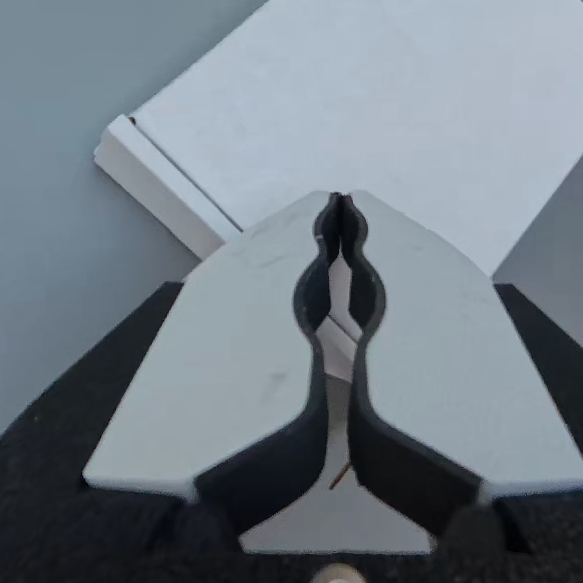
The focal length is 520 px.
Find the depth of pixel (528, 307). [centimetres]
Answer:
8.7 cm
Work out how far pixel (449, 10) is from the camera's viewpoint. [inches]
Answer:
6.0 in
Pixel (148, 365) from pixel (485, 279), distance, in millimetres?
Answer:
59 mm
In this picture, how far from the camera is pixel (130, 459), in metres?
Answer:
0.070 m
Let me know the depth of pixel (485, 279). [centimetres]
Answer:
9.2 cm
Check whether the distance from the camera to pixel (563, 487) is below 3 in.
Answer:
yes
